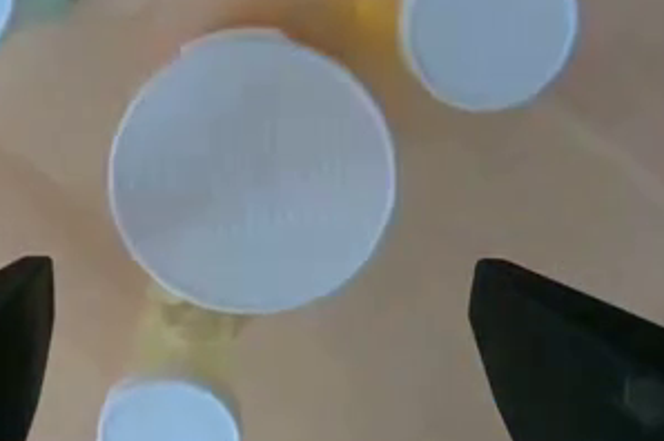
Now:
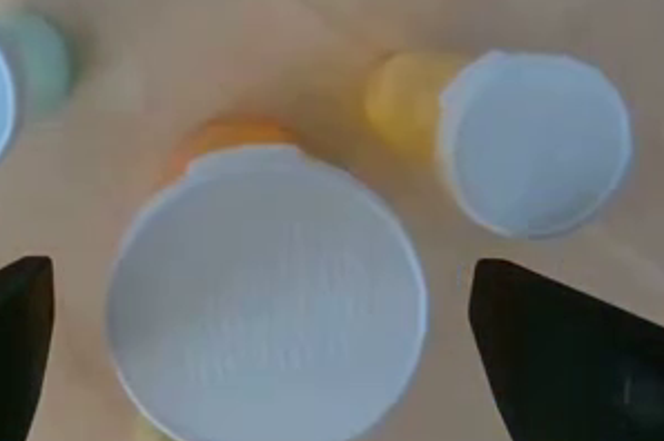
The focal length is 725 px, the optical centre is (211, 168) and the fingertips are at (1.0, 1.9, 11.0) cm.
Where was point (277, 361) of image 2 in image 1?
[259, 223]
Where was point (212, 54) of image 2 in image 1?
out of view
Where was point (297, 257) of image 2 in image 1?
[273, 128]
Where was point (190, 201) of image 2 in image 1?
[183, 79]
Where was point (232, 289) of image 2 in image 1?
[217, 157]
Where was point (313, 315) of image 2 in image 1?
[289, 182]
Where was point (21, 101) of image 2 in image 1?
out of view
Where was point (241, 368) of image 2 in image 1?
[227, 228]
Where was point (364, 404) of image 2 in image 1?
[338, 264]
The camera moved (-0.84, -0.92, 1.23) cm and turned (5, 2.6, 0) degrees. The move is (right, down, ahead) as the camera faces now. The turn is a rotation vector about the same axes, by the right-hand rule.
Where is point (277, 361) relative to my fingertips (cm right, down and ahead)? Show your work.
Match in image 1: (259, 223)
Lens distortion: small
With the camera's turn undone = (259, 223) rotated by (-5, -2.6, 0) degrees = (226, 287)
Disparity in y = 287 - 361 = -74 px
Pixels from centre = 287 - 168 = 119 px
Depth = (focal length * move down - pixels from centre * move ahead) / disparity = (725 * (-0.92) - 119 * 1.23) / (-74) = (-667 - 146.37) / (-74) = -813.37 / (-74) = 11.0 cm
Right of the camera = (x - centre x) * depth / focal length = (277 - 211) * 11.0 / 725 = 1.0 cm
Down from the camera = (y - centre y) * depth / focal length = (361 - 168) * 11.0 / 725 = 2.9 cm
From the fingertips = (right, down, depth) - fingertips = (1.0, 2.9, 11.0) - (1.0, 1.9, 11.0) = (0.0, 1.0, 0.0) cm
Between the fingers? yes
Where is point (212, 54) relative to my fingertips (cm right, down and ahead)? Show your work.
Match in image 1: out of view, so can't triangulate
Depth ~ 16.3 cm
Right of the camera = (x - centre x) * depth / focal length = (212 - 211) * 16.3 / 725 = 0.0 cm
Down from the camera = (y - centre y) * depth / focal length = (54 - 168) * 16.3 / 725 = -2.6 cm
From the fingertips = (right, down, depth) - fingertips = (0.0, -2.6, 16.3) - (1.0, 1.9, 11.0) = (-1.0, -4.5, 5.3) cm
Between the fingers? no
